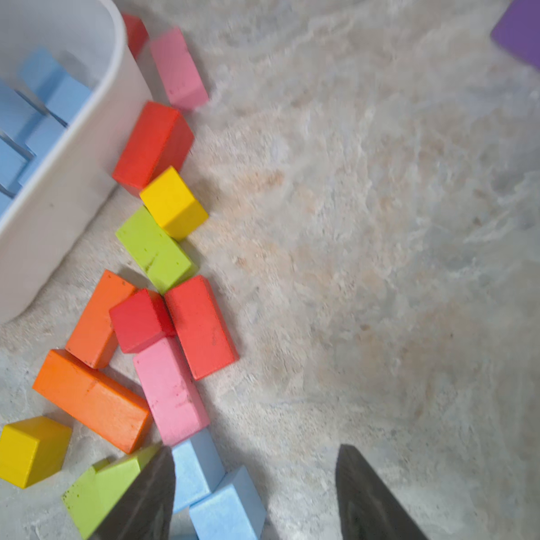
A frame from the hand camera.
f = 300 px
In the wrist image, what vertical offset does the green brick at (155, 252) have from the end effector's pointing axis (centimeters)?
1.1 centimeters up.

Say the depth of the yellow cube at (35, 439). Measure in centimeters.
19.6 centimeters.

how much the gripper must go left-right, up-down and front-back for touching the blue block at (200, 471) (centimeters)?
3.2 centimeters to the left, 7.7 centimeters down, 4.8 centimeters forward.

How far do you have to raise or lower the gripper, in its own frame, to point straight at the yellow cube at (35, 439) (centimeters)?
8.3 centimeters down.

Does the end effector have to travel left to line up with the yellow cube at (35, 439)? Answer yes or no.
Yes.

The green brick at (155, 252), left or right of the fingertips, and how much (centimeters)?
7.3 centimeters to the left.

